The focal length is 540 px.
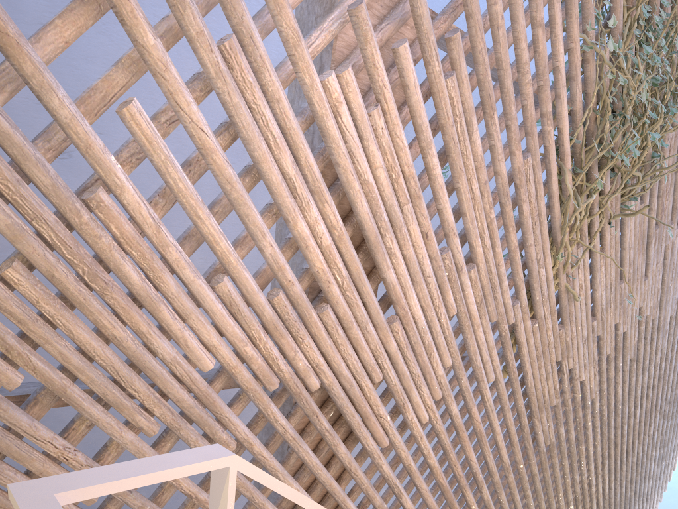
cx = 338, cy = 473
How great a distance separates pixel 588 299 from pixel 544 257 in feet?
1.56

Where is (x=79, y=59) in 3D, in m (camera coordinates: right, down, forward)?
(-0.93, -1.49, 1.96)

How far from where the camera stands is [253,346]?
107 centimetres

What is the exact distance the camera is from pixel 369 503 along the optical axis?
1.68 meters

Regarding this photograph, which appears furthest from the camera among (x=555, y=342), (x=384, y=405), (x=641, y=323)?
(x=641, y=323)

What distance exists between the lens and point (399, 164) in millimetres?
1178

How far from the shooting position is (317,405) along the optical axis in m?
1.39

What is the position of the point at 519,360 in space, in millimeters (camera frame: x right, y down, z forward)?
(1500, -938, 4530)

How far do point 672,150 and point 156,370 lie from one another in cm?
233

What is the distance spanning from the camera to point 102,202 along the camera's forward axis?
776mm

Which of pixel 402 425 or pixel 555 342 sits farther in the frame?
pixel 555 342

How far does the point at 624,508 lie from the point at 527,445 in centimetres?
228

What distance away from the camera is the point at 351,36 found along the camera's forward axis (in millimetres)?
1062

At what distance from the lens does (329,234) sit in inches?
43.3

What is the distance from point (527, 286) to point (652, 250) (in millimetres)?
1005

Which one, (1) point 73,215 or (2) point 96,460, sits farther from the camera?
(2) point 96,460

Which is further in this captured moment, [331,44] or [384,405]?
[384,405]

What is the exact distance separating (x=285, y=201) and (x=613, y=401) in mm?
2440

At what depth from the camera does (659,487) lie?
4.86m

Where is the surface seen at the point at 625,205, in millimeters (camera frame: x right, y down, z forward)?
(1058, -989, 2012)

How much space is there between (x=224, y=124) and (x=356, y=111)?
0.27 meters

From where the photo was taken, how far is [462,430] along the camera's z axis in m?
1.81

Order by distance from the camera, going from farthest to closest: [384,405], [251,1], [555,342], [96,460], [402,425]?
[251,1]
[555,342]
[402,425]
[384,405]
[96,460]
